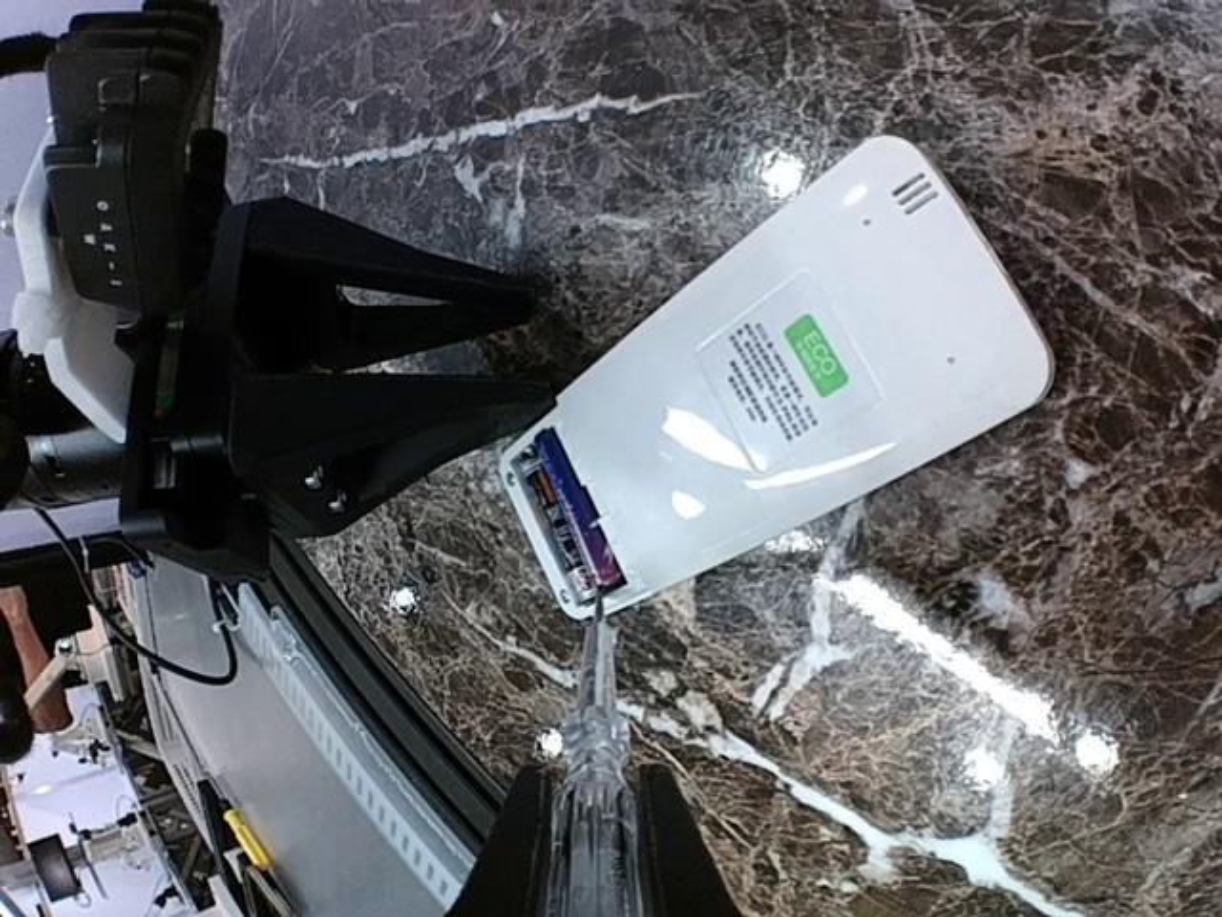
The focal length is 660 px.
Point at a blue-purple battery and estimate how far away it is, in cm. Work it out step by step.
Location: (579, 507)
Edges: (544, 430), (614, 587)
Size in pixels = √((614 - 544)² + (587 - 430)²) = 172 px
True size ≈ 4.4 cm
Depth = focal length × true size / size in pixels = 660 × 4.4 / 172 = 16.9 cm
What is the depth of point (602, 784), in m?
0.08
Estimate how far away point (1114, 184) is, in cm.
8.7
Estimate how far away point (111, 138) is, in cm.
6.5
